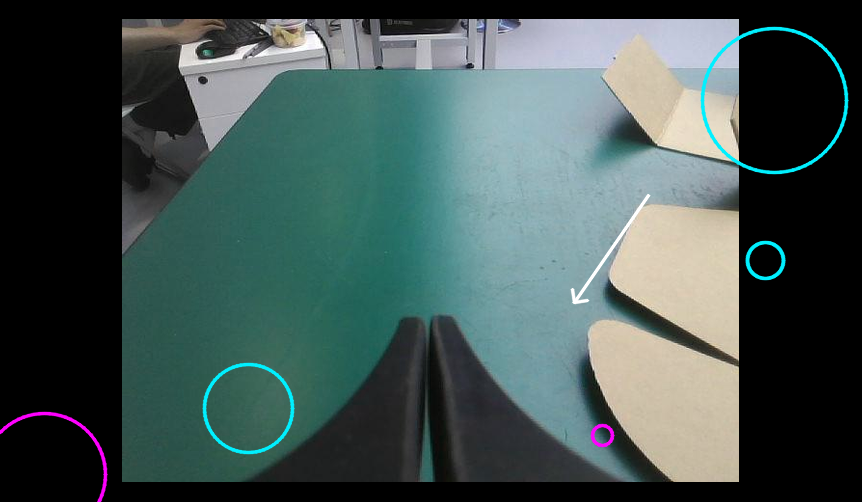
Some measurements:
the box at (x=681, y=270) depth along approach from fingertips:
24.9 cm
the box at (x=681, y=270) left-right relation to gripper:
right
